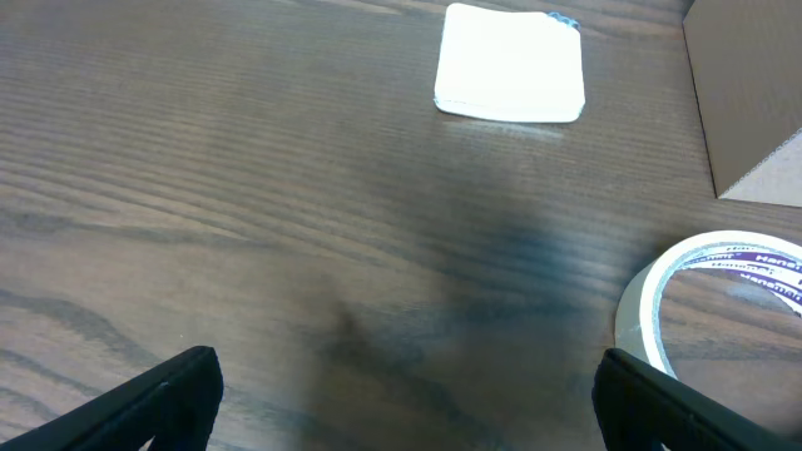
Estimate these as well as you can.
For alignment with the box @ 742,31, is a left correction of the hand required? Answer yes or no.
No
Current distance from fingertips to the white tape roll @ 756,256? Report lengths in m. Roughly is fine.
0.16 metres
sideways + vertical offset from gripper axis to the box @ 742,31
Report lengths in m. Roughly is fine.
0.16 metres right, then 0.07 metres up
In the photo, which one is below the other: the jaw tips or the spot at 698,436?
The spot at 698,436
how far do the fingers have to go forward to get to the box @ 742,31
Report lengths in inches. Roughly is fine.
6 inches
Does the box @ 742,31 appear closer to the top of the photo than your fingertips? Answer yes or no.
Yes
